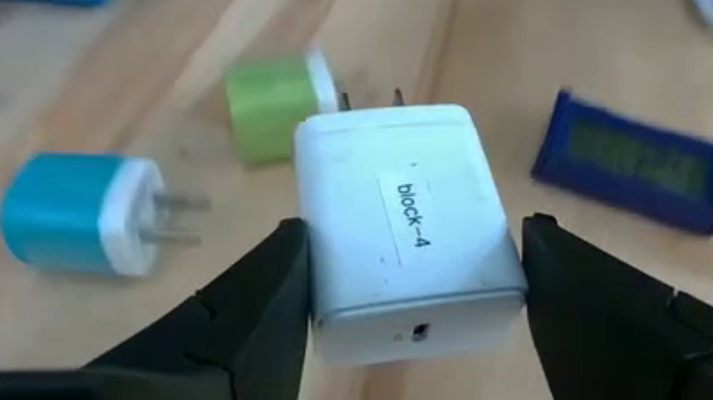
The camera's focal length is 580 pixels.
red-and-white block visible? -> No
